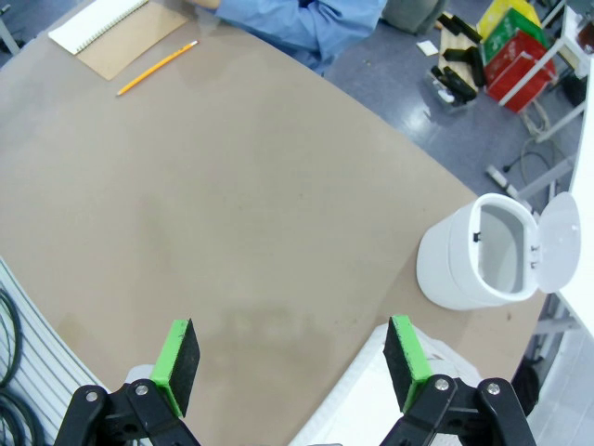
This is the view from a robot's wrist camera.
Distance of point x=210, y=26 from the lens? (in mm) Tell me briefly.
Around 565 millimetres.
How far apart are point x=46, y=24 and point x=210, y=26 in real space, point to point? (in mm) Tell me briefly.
approx 2001 millimetres
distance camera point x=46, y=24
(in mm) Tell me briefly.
Around 1469 millimetres.
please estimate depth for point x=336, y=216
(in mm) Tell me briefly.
It's roughly 488 millimetres from the lens.
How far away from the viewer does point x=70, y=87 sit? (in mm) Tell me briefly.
About 490 millimetres from the camera.
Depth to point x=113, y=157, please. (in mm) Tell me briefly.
Somewhere near 466 millimetres.
